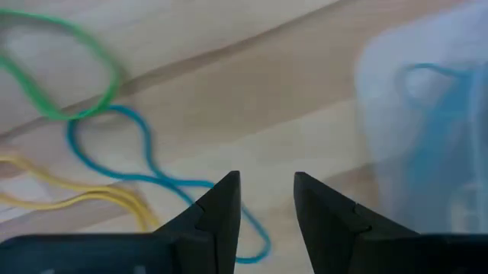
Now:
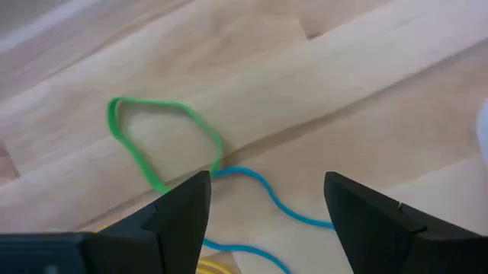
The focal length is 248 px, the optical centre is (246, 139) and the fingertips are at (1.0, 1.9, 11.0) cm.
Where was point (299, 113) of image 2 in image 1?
[200, 43]
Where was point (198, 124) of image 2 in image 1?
[90, 47]
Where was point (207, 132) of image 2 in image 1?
[101, 56]
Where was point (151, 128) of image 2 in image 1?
[33, 47]
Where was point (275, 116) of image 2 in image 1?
[174, 45]
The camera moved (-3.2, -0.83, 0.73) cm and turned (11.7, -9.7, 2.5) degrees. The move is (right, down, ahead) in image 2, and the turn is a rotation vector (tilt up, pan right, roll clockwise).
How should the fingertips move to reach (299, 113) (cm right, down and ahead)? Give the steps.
In image 1: (200, 43)
Lens distortion: small
With the camera's turn undone = (200, 43) rotated by (-11.7, 9.7, -2.5) degrees = (241, 100)
Shift in x = 241 - 299 = -58 px
Pixels from centre = 241 - 246 = -5 px
Depth = (focal length × move right - pixels from centre × move ahead) / shift = (248 × (-3.2) - (-5) × 0.73) / (-58) = (-793.6 - (-3.65)) / (-58) = -789.95 / (-58) = 13.6 cm
Right of the camera = (x - centre x) × depth / focal length = (299 - 246) × 13.6 / 248 = 2.9 cm
Down from the camera = (y - centre y) × depth / focal length = (113 - 139) × 13.6 / 248 = -1.4 cm
From the fingertips = (right, down, depth) - fingertips = (2.9, -1.4, 13.6) - (1.0, 1.9, 11.0) = (1.9, -3.3, 2.6) cm
Is that point where the fingertips would close? no
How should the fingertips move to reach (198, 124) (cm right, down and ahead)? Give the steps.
In image 1: (90, 47)
Lens distortion: small
With the camera's turn undone = (90, 47) rotated by (-11.7, 9.7, -2.5) degrees = (147, 111)
Shift in x = 147 - 198 = -51 px
Pixels from centre = 147 - 246 = -99 px
Depth = (focal length × move right - pixels from centre × move ahead) / shift = (248 × (-3.2) - (-99) × 0.73) / (-51) = (-793.6 - (-72.27)) / (-51) = -721.33 / (-51) = 14.1 cm
Right of the camera = (x - centre x) × depth / focal length = (198 - 246) × 14.1 / 248 = -2.7 cm
Down from the camera = (y - centre y) × depth / focal length = (124 - 139) × 14.1 / 248 = -0.9 cm
From the fingertips = (right, down, depth) - fingertips = (-2.7, -0.9, 14.1) - (1.0, 1.9, 11.0) = (-3.7, -2.8, 3.1) cm
Is that point where the fingertips would close? no
